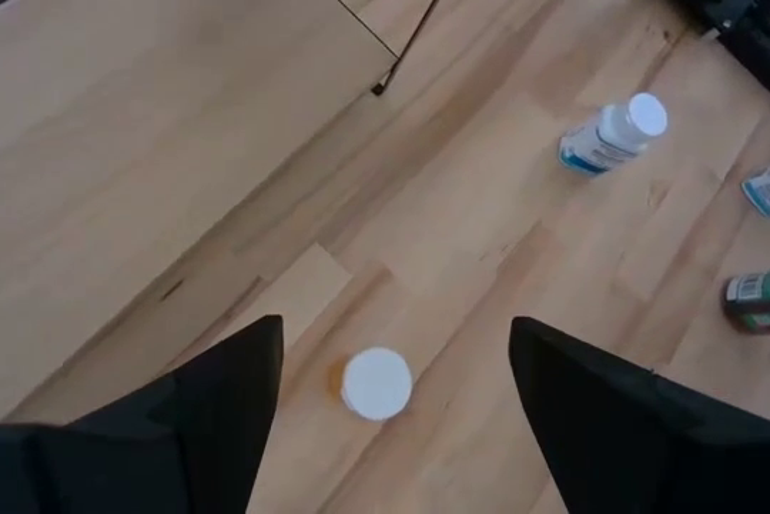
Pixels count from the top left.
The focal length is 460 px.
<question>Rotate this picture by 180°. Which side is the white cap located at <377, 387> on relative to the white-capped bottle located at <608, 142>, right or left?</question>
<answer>Right</answer>
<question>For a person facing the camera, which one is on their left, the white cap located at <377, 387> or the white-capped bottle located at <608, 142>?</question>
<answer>The white-capped bottle</answer>
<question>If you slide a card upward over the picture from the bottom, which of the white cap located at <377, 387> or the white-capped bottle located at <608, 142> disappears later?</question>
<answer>The white-capped bottle</answer>
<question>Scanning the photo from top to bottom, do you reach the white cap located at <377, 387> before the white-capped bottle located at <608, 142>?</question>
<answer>No</answer>
